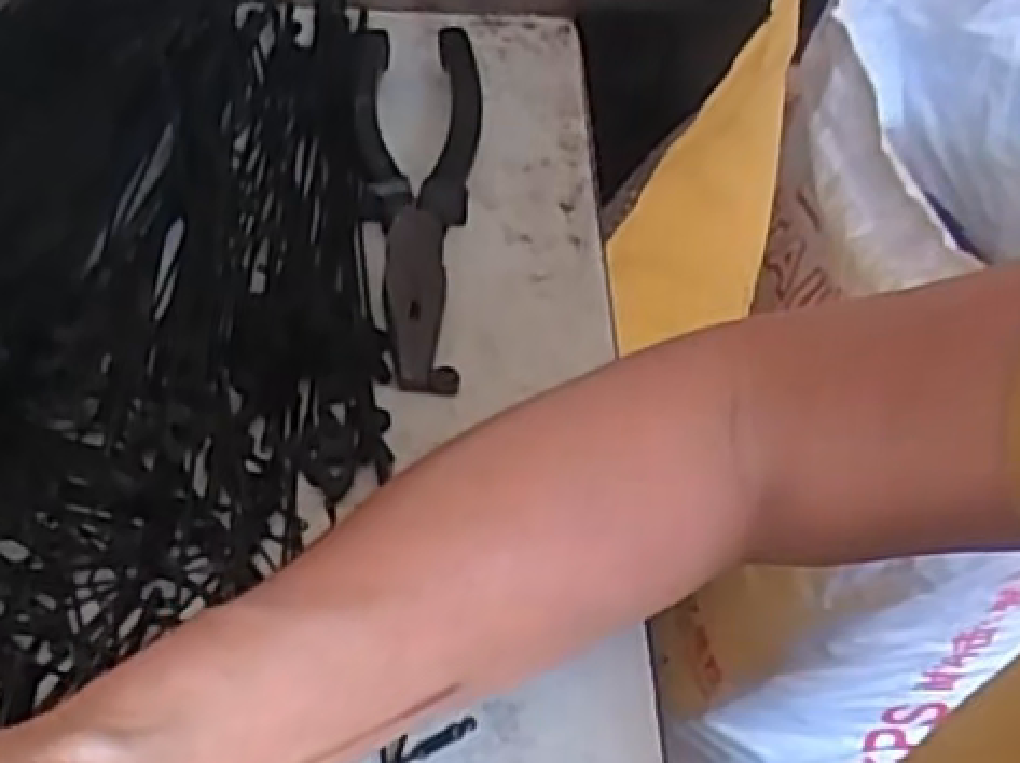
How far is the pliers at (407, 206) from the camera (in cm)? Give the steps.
Edge pixels: (439, 30), (437, 396)
Physical size across the view ≈ 14.0 cm
Size in pixels = √((439 − 437)² + (396 − 30)²) = 366 px
Focal length ≈ 1220 px
Distance from the camera = focal length × physical size ÷ size in pixels = 1220 × 14.0 ÷ 366 = 46.7 cm
